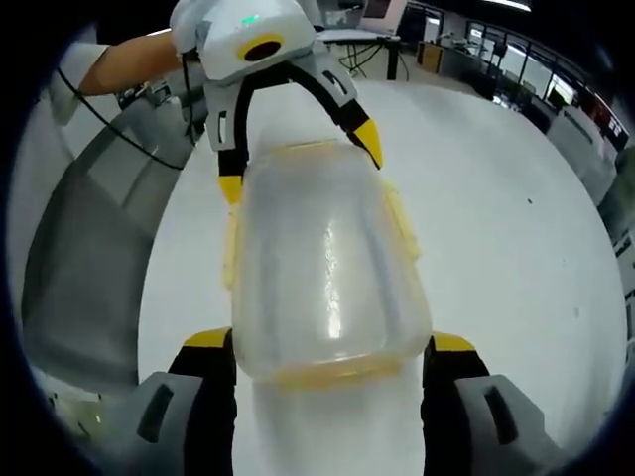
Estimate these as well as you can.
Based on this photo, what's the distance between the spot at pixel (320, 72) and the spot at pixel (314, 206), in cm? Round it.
11

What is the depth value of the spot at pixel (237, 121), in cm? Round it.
14

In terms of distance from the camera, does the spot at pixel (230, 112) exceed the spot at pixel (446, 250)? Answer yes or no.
No.

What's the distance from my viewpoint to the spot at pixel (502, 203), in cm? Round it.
23

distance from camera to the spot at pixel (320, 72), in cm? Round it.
13

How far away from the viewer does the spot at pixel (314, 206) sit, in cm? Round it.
14

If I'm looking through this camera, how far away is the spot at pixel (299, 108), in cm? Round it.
37

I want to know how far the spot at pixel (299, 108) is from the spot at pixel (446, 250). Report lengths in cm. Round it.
38

